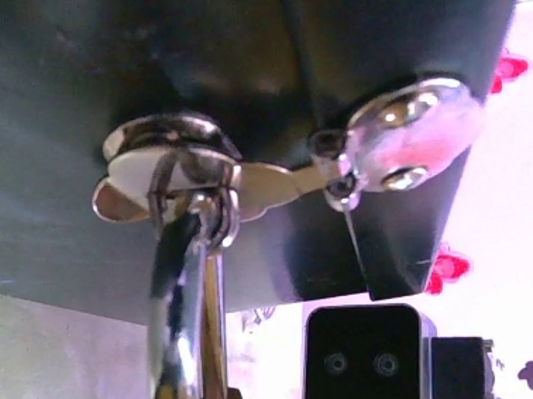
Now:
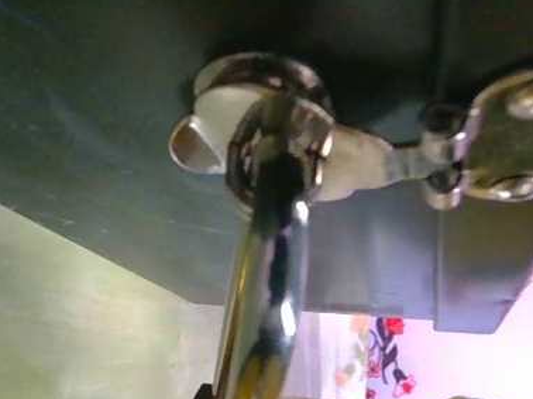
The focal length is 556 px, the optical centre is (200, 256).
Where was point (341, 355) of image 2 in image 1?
out of view
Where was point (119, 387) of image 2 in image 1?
out of view
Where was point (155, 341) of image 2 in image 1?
out of view
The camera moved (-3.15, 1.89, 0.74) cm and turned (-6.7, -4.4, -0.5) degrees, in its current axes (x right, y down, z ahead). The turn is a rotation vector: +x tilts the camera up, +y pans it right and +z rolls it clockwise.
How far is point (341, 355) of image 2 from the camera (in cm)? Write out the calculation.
Same point in image 1: out of view, so can't triangulate
Depth ~ 45.4 cm
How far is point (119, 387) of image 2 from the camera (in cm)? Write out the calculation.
Same point in image 1: out of view, so can't triangulate
Depth ~ 13.6 cm
